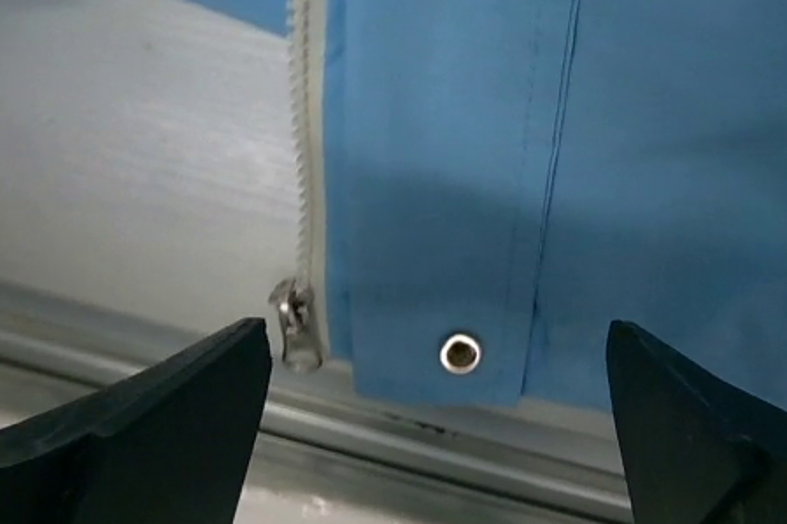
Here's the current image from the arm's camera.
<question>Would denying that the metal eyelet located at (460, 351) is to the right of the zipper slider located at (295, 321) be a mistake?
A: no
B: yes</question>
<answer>B</answer>
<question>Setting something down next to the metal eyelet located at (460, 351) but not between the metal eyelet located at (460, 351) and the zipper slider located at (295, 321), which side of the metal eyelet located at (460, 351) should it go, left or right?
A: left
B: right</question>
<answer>B</answer>
